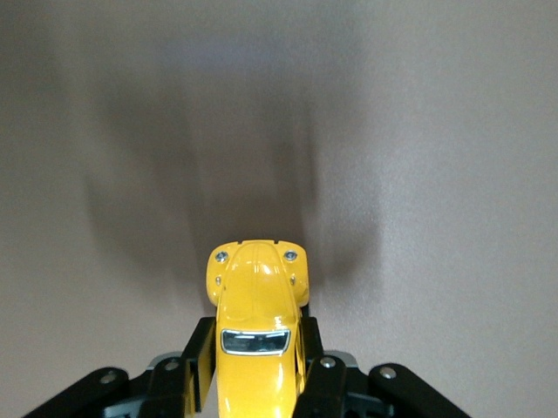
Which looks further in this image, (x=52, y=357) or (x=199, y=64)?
(x=52, y=357)

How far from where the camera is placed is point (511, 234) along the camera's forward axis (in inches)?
6.14

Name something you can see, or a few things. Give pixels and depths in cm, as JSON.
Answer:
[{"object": "car", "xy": [256, 336], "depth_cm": 13.3}]

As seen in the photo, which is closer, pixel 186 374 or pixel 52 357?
pixel 186 374

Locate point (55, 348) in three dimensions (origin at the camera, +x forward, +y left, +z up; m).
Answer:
(0.186, 0.126, -0.077)

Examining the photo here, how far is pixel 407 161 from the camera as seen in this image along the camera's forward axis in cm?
15.4

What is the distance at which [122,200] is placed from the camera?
16.7 cm

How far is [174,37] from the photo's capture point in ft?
0.495

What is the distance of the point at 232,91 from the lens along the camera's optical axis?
0.153 m

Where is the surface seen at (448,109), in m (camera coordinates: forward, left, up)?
(0.148, -0.074, 0.045)

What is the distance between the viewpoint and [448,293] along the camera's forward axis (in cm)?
16.4

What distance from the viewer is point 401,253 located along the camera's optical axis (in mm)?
162

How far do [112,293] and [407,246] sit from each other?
153 millimetres

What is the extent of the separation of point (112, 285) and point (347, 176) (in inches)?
5.23

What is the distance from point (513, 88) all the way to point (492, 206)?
0.052 m

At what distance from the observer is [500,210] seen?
15.4 centimetres

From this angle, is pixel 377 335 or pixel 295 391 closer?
pixel 295 391

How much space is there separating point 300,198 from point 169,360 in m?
0.087
